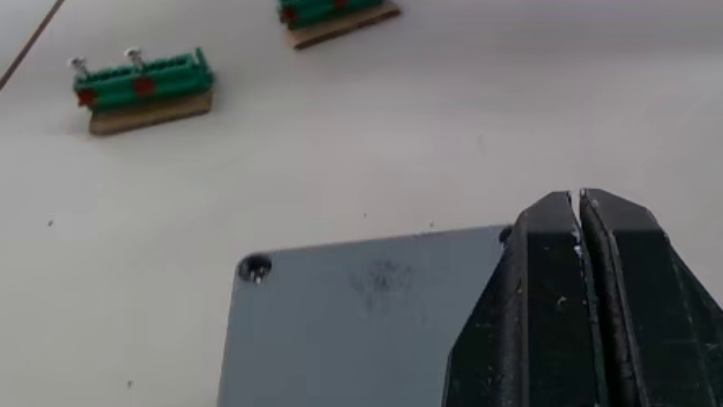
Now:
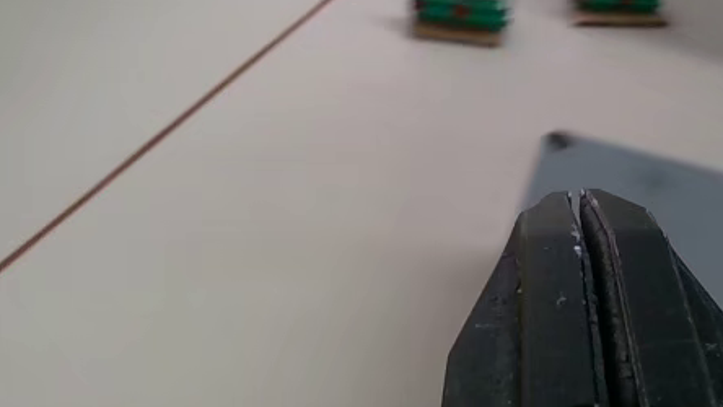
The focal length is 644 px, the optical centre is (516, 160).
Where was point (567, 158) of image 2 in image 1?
[264, 286]
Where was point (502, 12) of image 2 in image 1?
[200, 66]
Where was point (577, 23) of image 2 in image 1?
[298, 45]
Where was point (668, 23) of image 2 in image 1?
[401, 10]
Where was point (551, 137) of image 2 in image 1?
[248, 263]
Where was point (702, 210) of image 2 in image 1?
[446, 290]
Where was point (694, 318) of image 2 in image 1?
on the gripper
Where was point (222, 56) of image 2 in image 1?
out of view
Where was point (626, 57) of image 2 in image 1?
[360, 70]
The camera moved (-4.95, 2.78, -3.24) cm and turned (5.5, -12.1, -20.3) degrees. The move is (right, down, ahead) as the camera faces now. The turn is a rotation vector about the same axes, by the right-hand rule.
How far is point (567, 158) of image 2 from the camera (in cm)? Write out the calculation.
Match in image 1: (264, 286)
Lens distortion: small
With the camera's turn undone = (264, 286) rotated by (-5.5, 12.1, 20.3) degrees = (369, 272)
Shift in x = 369 - 567 = -198 px
Pixels from centre = 369 - 516 = -147 px
Depth = (focal length * move right - pixels from centre * move ahead) / shift = (644 * (-4.95) - (-147) * (-3.24)) / (-198) = (-3187.8 - 476.28) / (-198) = -3664.08 / (-198) = 18.5 cm
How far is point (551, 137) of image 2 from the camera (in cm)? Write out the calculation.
Match in image 1: (248, 263)
Lens distortion: small
With the camera's turn undone = (248, 263) rotated by (-5.5, 12.1, 20.3) degrees = (364, 246)
Shift in x = 364 - 551 = -187 px
Pixels from centre = 364 - 516 = -152 px
Depth = (focal length * move right - pixels from centre * move ahead) / shift = (644 * (-4.95) - (-152) * (-3.24)) / (-187) = (-3187.8 - 492.48) / (-187) = -3680.28 / (-187) = 19.7 cm
